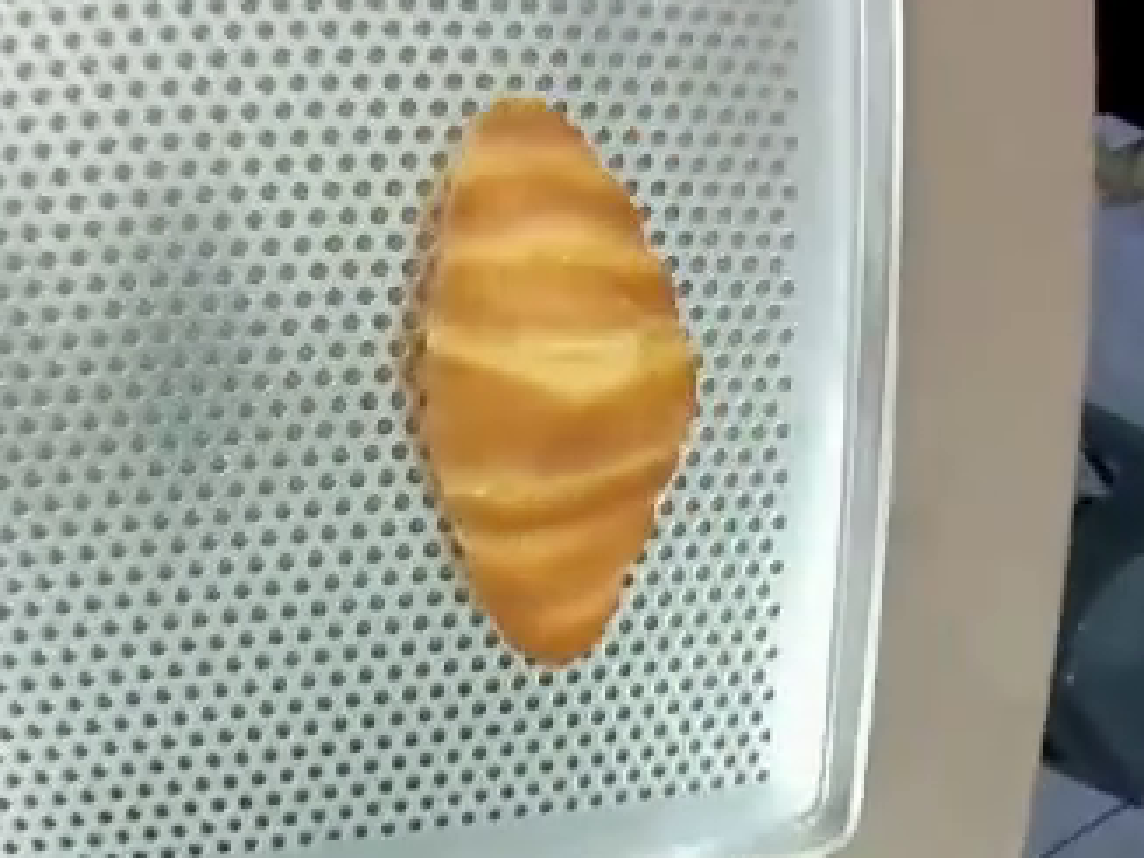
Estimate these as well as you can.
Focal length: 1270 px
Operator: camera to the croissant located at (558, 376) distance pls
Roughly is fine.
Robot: 11 in
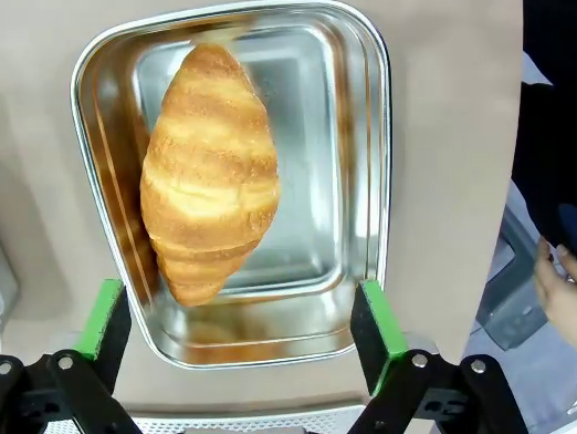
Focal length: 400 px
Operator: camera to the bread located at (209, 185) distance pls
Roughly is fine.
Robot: 7 in
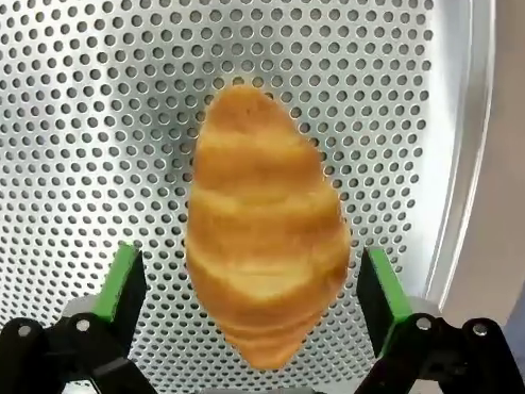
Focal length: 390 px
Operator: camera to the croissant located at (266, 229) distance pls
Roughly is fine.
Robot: 5 in
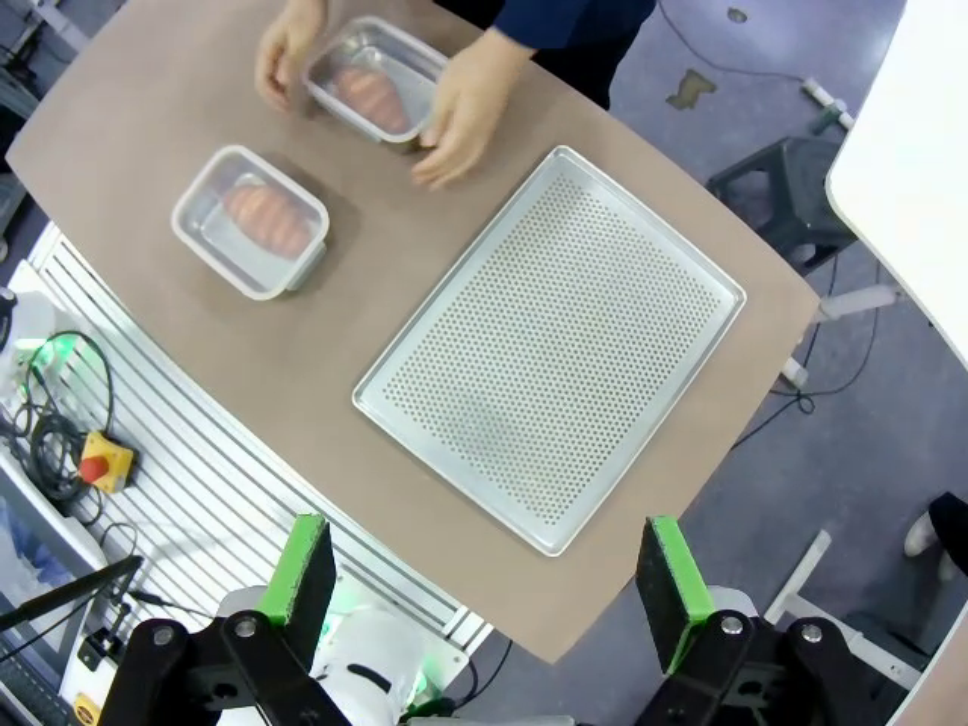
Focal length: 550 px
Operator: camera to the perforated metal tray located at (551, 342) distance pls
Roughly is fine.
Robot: 25 in
